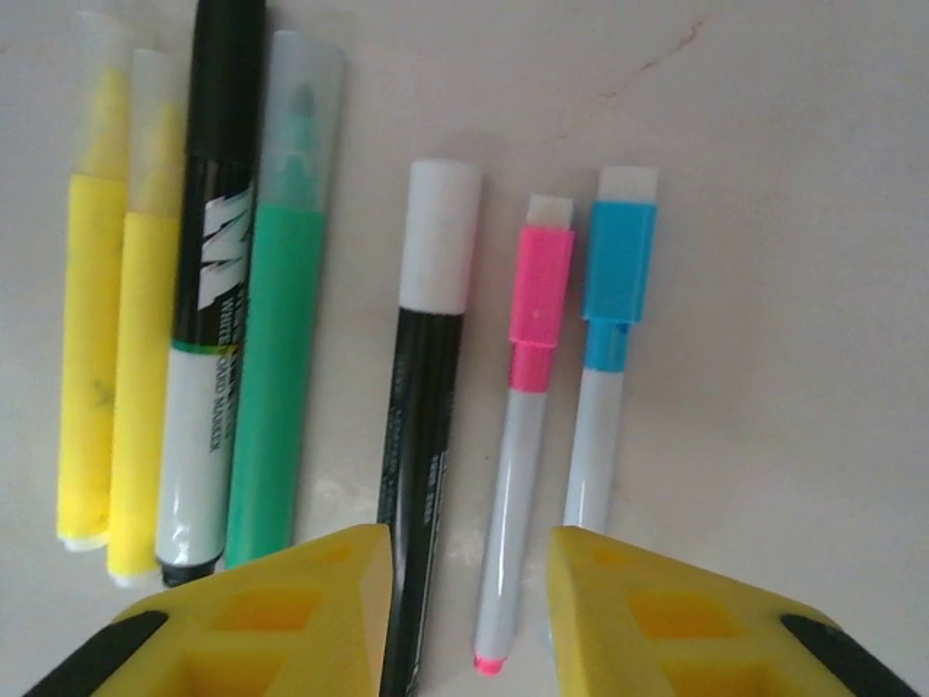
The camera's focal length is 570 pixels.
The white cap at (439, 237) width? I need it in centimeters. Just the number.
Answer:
1.5
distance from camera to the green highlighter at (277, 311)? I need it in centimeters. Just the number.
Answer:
12.9
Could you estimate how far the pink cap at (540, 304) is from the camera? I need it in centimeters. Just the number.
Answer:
11.7
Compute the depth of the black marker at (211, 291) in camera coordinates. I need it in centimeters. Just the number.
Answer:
13.0
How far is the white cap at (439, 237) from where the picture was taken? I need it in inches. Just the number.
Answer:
4.7
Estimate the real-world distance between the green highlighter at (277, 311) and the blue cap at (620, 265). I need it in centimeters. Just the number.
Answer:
7.6
